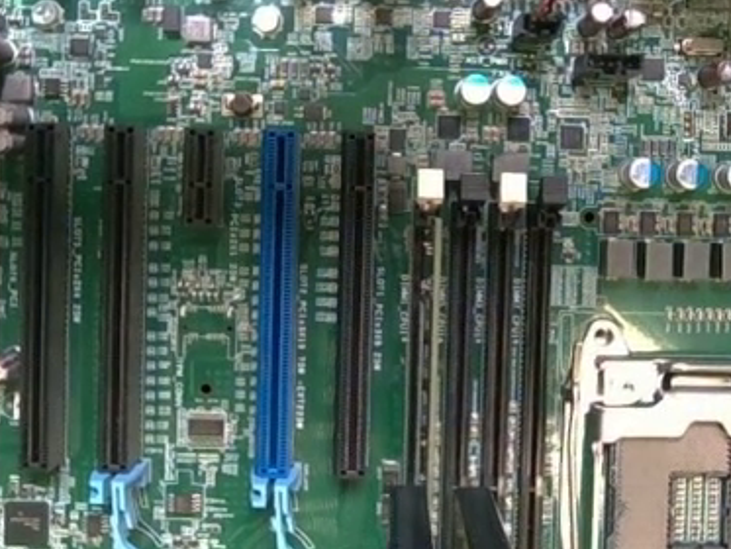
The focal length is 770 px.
3D dist pixel (x=306, y=353) to pixel (x=357, y=14): 9.2 cm
the socket at pixel (x=708, y=479) observed depth: 21.3 cm
viewer distance to pixel (x=635, y=306): 21.0 cm
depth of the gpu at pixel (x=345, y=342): not in view
